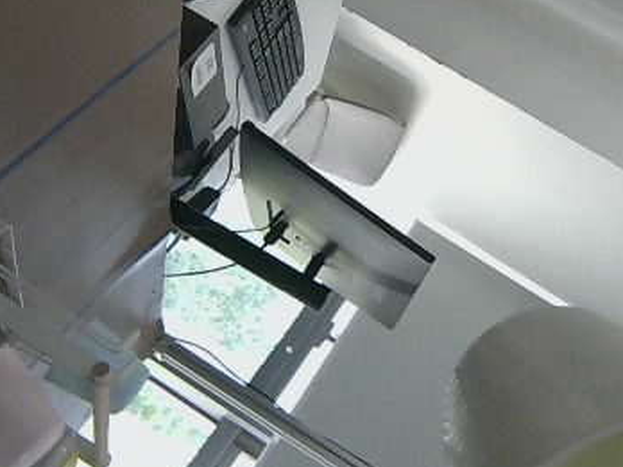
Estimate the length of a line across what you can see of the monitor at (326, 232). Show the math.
Real size ≈ 31.1 cm
Edge pixels: (240, 171), (412, 294)
Size in pixels = sqrt((412 - 240)^2 + (294 - 171)^2) = 211 px
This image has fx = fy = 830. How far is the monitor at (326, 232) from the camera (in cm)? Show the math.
Distance from the camera = focal length * real size / size in pixels = 830 * 31.1 / 211 = 122.3 cm
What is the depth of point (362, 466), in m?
1.379
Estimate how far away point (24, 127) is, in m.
0.697
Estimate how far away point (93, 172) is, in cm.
86.3
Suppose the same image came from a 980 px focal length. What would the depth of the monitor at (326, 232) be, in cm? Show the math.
Distance from the camera = focal length * real size / size in pixels = 980 * 31.1 / 211 = 144.4 cm
